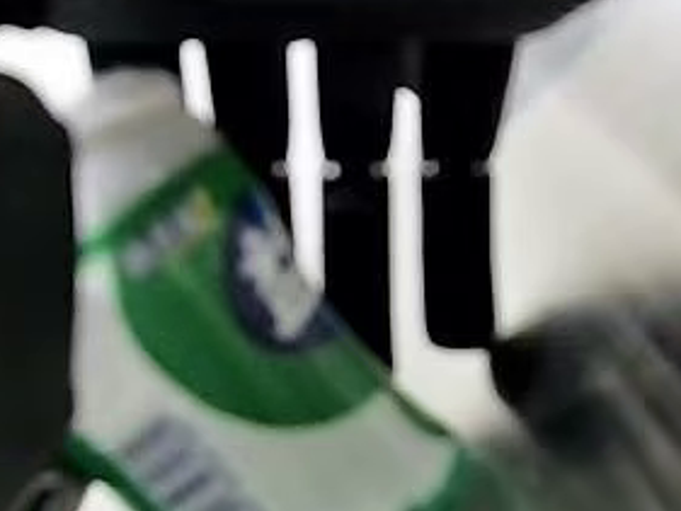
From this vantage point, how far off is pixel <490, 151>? Approximately 12.3 cm
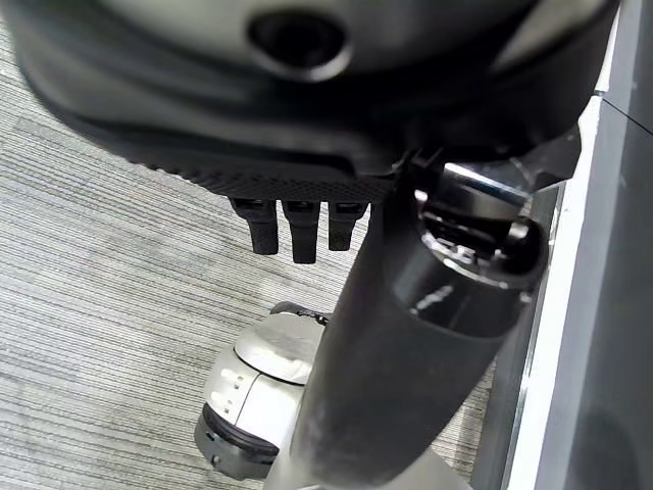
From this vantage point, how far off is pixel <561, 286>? Approximately 53.6 cm
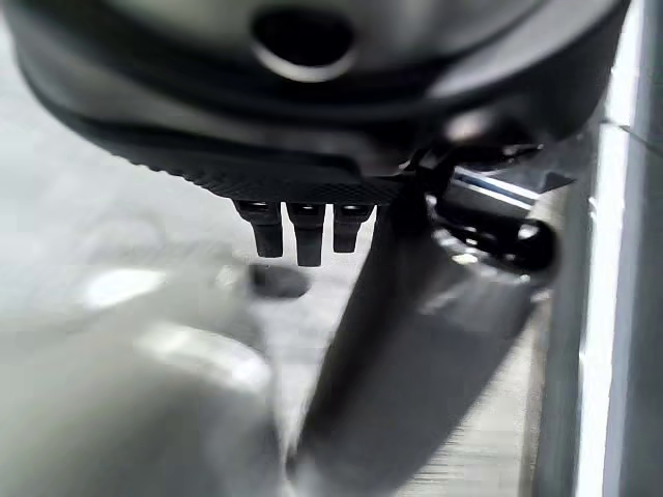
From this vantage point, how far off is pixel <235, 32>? Approximately 4.3 cm
